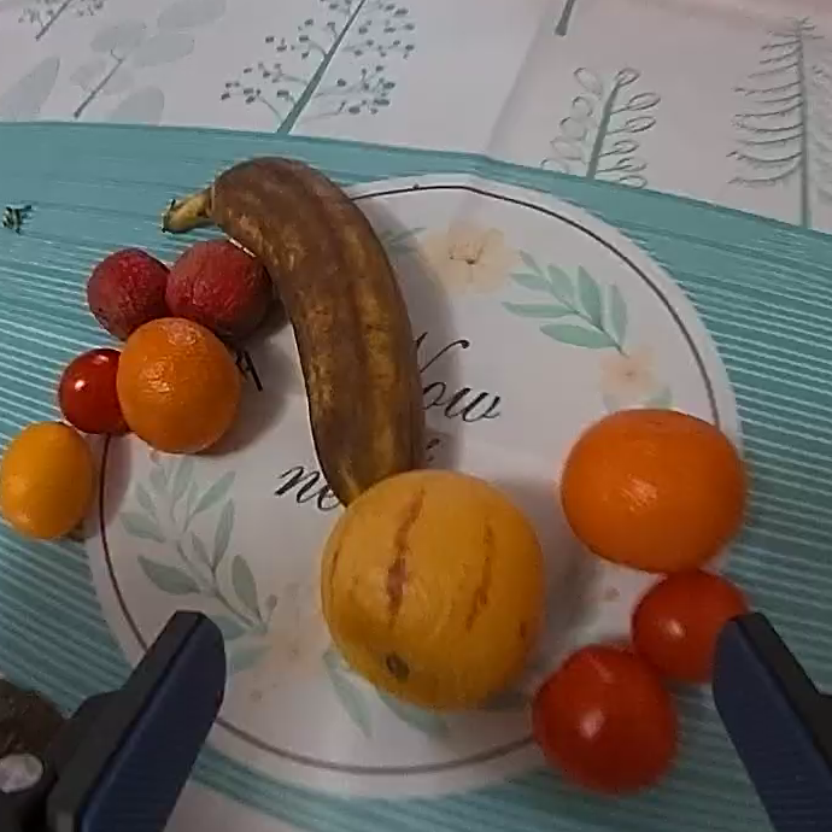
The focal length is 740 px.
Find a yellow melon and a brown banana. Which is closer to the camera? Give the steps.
Yellow melon: at (433, 587), depth ≈ 14.3 cm
Brown banana: at (346, 316), depth ≈ 19.7 cm
Depths: 14.3 < 19.7
Answer: yellow melon
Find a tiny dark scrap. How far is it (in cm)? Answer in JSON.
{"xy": [17, 216], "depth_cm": 27.8}
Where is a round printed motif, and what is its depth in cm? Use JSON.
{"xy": [563, 316], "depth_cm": 22.9}
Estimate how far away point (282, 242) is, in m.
0.215
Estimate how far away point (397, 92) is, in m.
0.286
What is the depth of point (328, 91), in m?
0.291
